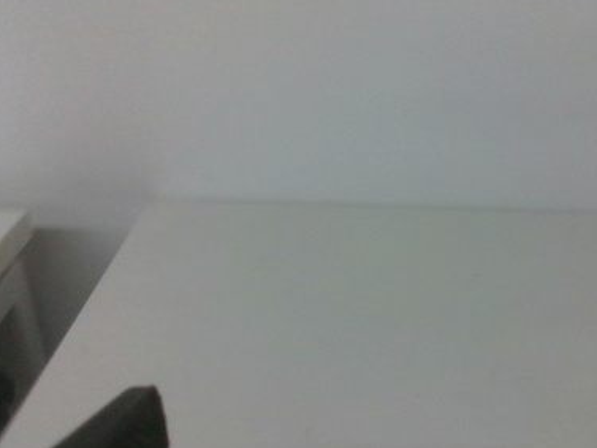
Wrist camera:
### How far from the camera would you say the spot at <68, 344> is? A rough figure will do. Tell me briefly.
Around 507 mm.

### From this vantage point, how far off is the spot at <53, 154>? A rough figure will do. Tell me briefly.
Maybe 700 mm.

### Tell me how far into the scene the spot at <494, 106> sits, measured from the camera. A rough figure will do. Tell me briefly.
I'd estimate 614 mm.

